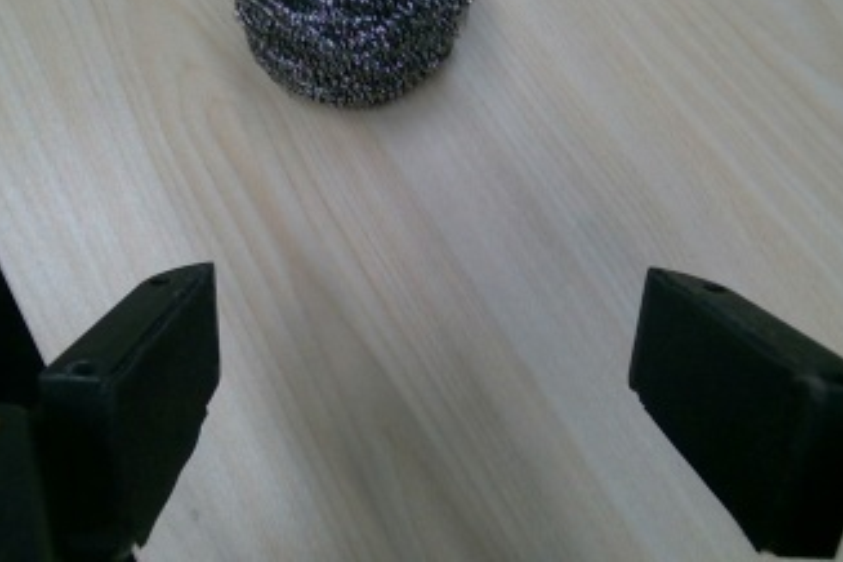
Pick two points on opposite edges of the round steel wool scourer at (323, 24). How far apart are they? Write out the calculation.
Physical size ≈ 5.5 cm
Edges: (243, 24), (460, 24)
Apparent size = 460 - 243 = 217 px
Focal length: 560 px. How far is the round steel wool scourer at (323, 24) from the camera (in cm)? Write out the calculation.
Distance = focal length * physical size / apparent size = 560 * 5.5 / 217 = 14.2 cm
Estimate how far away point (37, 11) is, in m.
0.17
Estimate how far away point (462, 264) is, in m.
0.15
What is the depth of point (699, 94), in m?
0.16
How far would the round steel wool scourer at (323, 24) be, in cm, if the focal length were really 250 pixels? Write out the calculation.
Distance = focal length * physical size / apparent size = 250 * 5.5 / 217 = 6.3 cm
